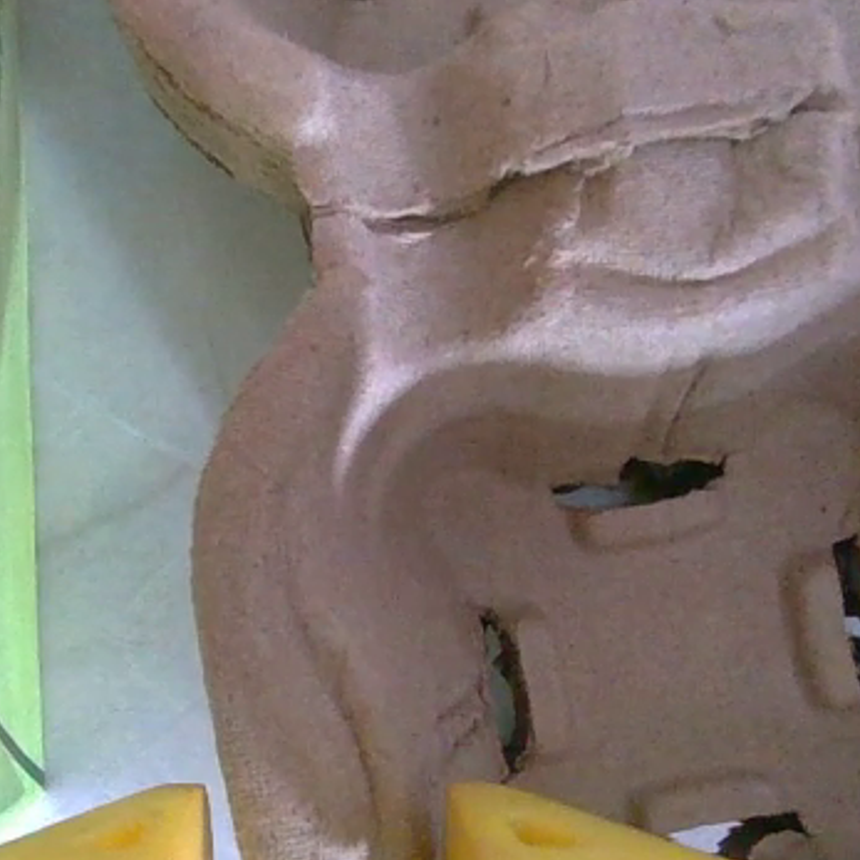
> In image terms, is the needed movement of the brown pulp cup carrier located at (655, 368) to the left or to the right to align it with the gripper?
Left
> Hey, if I nudge the gripper 40 mm forward, are the fingertips going to end up past the brown pulp cup carrier located at (655, 368)? Reply YES or NO.
YES
